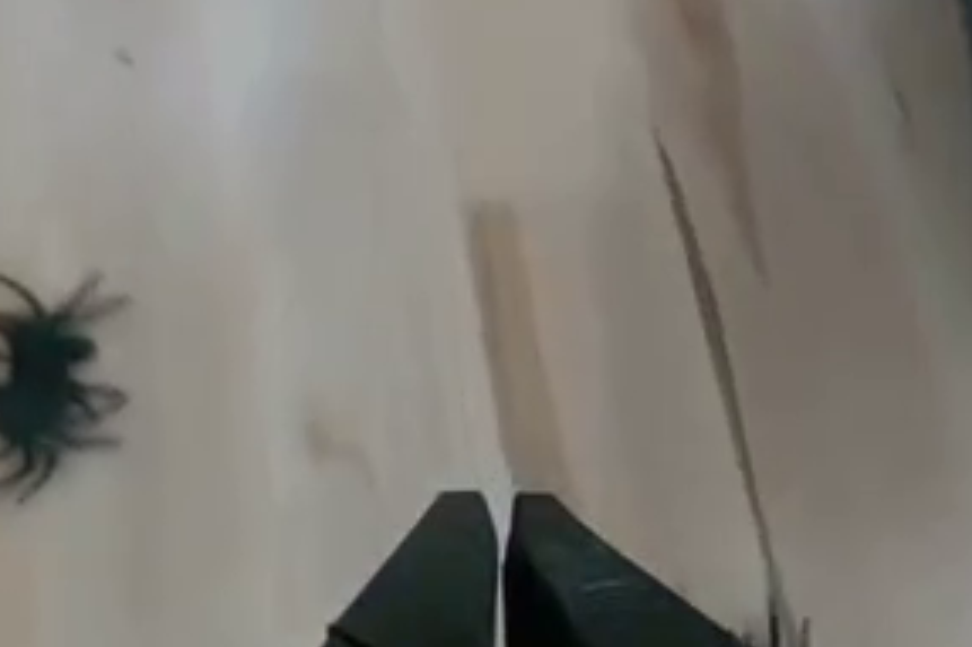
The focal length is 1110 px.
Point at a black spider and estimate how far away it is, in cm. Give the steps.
Position in the image: (35, 408)
Edge pixels: (11, 490), (53, 309)
Span in pixels = √((53 - 11)² + (490 - 309)²) = 186 px
Real span ≈ 3.6 cm
Distance from the camera = focal length × real span / span in pixels = 1110 × 3.6 / 186 = 21.5 cm
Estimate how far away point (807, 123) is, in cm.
23.6
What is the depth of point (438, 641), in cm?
7.4
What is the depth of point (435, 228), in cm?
22.5
